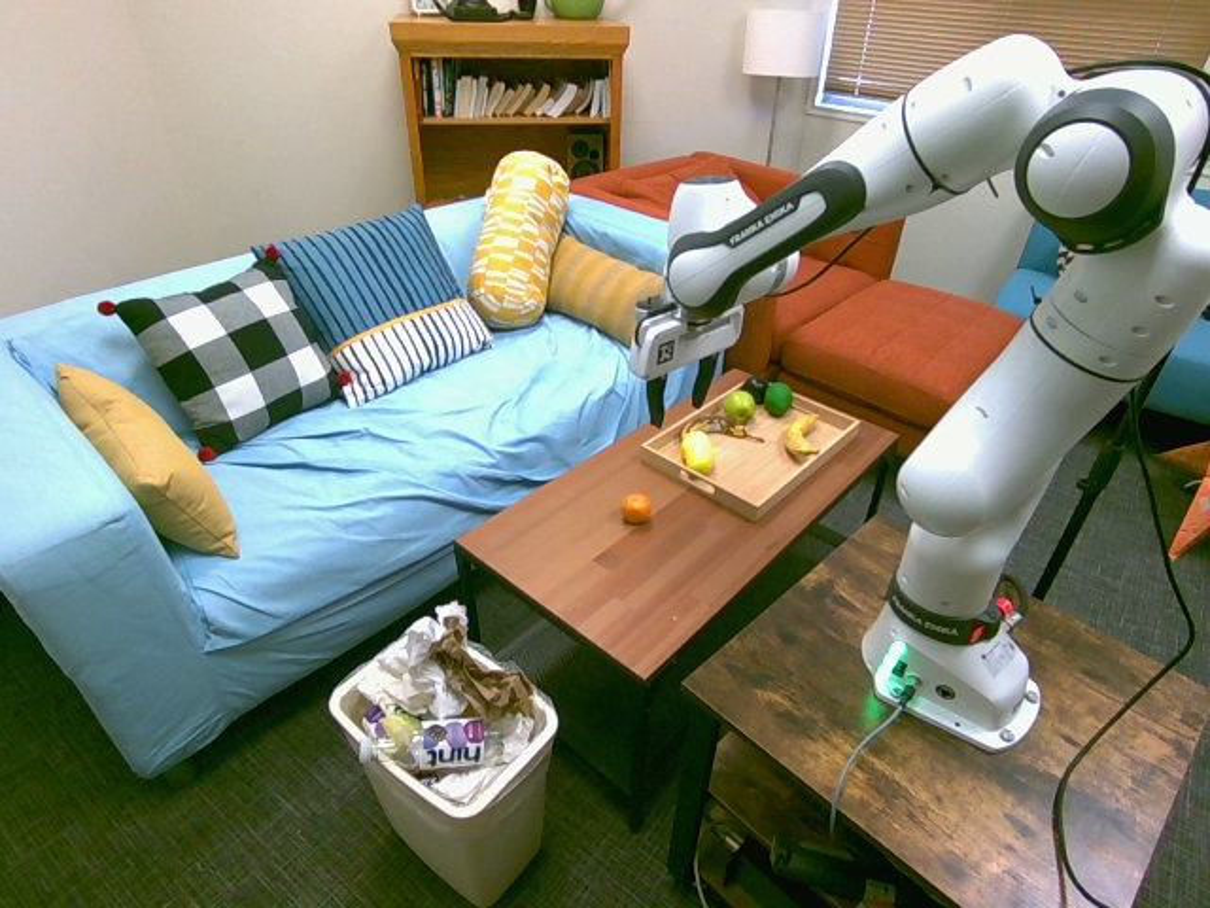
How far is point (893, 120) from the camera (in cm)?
71.4
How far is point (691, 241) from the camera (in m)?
0.857
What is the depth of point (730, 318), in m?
1.093
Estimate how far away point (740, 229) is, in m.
0.809
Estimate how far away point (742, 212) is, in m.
0.917
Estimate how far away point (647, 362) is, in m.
1.009
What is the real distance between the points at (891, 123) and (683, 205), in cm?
28.4
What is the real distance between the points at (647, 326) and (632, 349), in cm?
3.9
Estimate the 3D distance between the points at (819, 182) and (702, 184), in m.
0.214
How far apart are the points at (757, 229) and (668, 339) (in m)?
0.251
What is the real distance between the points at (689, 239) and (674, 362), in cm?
22.1
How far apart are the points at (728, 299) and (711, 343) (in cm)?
23.3
